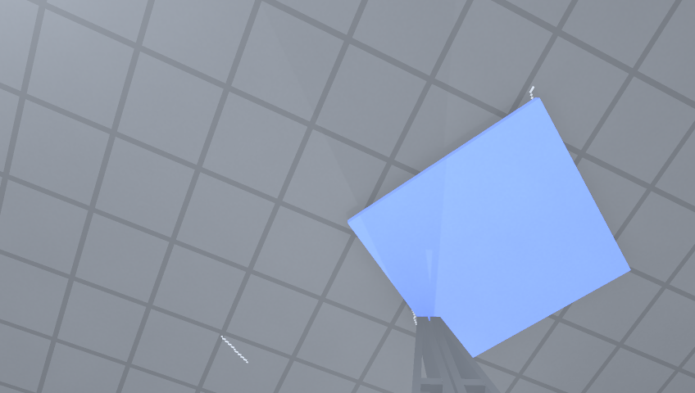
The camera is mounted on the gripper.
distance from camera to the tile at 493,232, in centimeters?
Looks like 10.2 cm.
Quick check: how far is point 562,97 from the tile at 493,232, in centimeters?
Looks like 3.6 cm.
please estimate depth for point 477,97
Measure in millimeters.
Somewhere near 94 mm.
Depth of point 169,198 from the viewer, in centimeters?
10.0 cm.
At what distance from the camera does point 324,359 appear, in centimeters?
11.5 cm, roughly.
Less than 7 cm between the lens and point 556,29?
Nope
